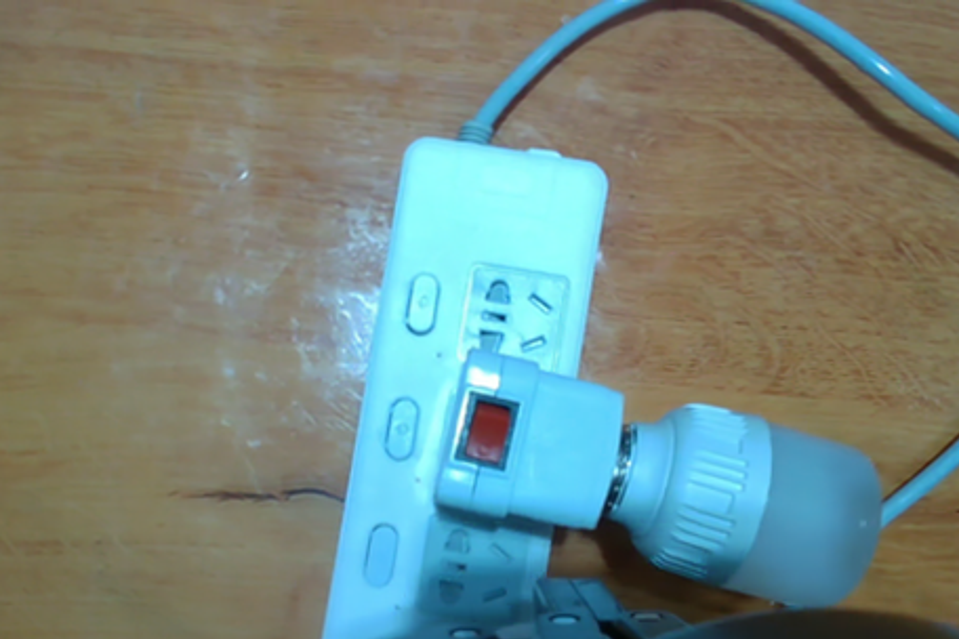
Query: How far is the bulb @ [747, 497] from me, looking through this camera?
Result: 0.247 metres.
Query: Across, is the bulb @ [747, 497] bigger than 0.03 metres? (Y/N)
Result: Y.
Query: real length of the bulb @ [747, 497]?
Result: 0.071 metres.
